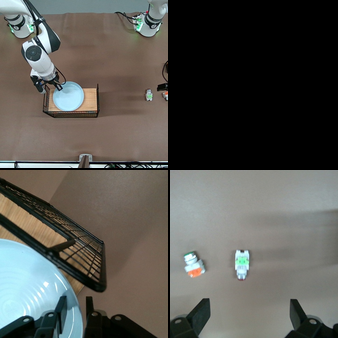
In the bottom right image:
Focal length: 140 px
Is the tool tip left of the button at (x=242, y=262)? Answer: No
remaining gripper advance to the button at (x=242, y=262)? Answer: The remaining forward travel before the fingers are even with the button at (x=242, y=262) is 20.3cm.
